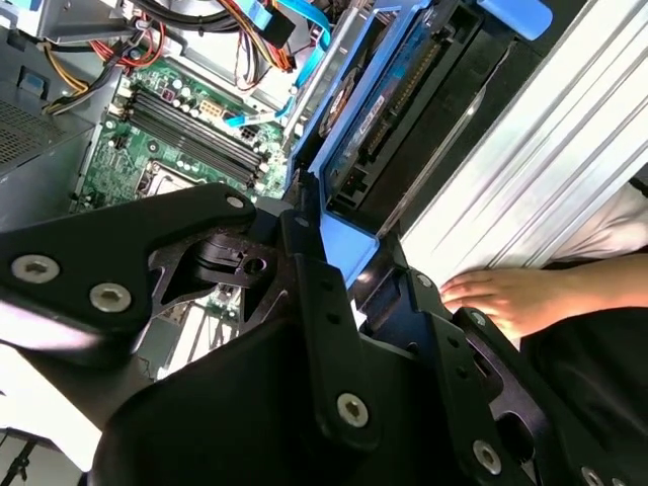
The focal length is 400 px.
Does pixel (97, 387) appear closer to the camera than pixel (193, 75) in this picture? Yes.
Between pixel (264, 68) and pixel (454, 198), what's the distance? About 0.247 m.
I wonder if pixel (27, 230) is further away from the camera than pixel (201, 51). No.
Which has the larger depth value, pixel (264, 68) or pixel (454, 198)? Pixel (454, 198).
